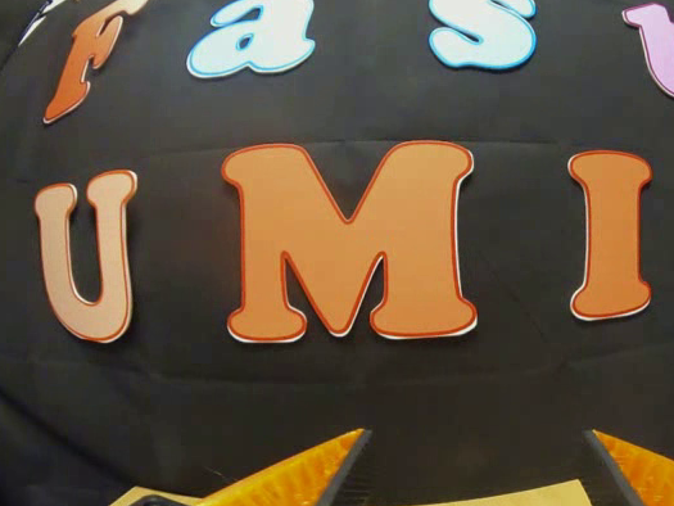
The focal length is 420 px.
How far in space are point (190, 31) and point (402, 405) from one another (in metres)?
0.90

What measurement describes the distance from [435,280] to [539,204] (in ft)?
0.75

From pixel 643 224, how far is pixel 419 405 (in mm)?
555

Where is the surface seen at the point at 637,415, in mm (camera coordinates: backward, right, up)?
(-579, 553, -373)

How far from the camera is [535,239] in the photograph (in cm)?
61.0

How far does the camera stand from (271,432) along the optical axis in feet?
2.15

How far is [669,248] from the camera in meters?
0.58

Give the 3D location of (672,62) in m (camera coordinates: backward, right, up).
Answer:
(-0.579, 0.678, 0.499)

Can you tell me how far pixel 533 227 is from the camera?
24.06 inches

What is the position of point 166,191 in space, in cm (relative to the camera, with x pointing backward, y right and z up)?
(-66.9, -30.5, 11.5)

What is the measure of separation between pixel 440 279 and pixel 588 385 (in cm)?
35.9

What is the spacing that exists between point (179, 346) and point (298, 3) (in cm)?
73.6

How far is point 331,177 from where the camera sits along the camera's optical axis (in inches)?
25.13

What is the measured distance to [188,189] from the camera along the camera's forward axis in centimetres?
66.4

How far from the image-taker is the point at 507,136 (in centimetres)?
62.6

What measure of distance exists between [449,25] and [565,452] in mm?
957

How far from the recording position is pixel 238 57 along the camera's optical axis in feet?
2.24

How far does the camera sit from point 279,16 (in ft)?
2.23
